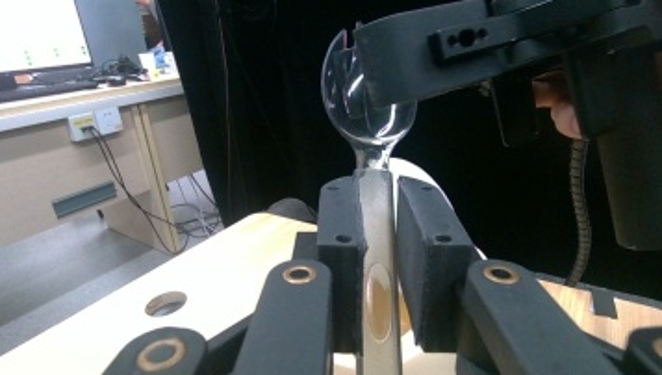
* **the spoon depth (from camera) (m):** 0.1
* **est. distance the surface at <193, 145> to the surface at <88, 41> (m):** 0.6
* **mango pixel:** Not found
